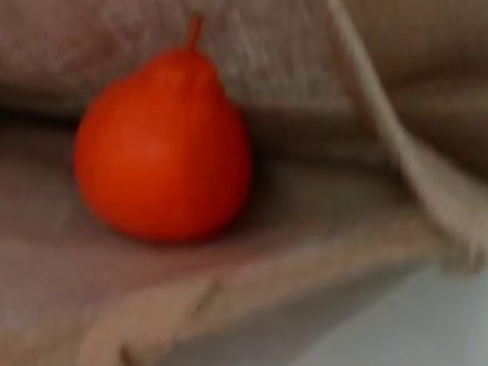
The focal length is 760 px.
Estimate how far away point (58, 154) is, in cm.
36.7
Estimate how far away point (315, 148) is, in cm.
37.2
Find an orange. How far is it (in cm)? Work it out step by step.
Location: (163, 150)
Opposite edges: (129, 77), (195, 239)
Span in the image = sqrt((195 - 129)^2 + (239 - 77)^2) = 175 px
True span ≈ 7.6 cm
Depth = focal length * true span / span in the image = 760 * 7.6 / 175 = 33.0 cm
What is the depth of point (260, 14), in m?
0.318
